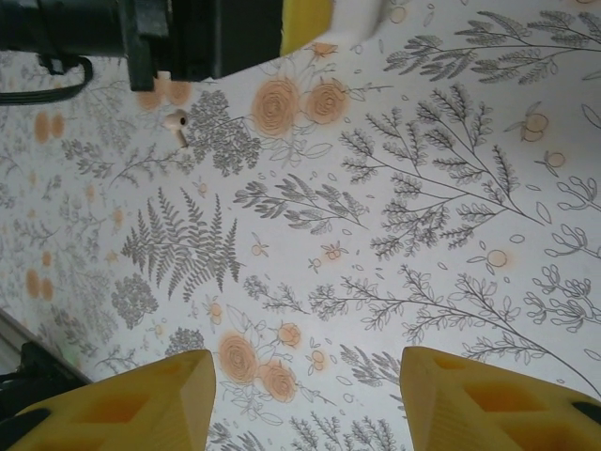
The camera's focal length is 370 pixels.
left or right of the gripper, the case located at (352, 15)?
right
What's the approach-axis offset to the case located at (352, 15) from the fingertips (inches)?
6.5
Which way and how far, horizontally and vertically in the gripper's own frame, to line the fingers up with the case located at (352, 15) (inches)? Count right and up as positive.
[1.1, 3.6]
